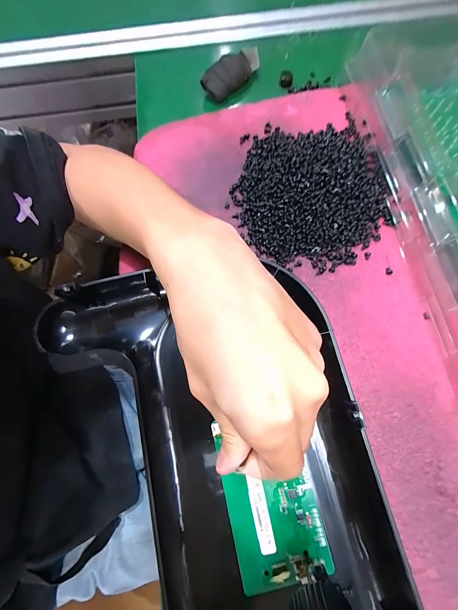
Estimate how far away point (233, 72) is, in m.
0.276
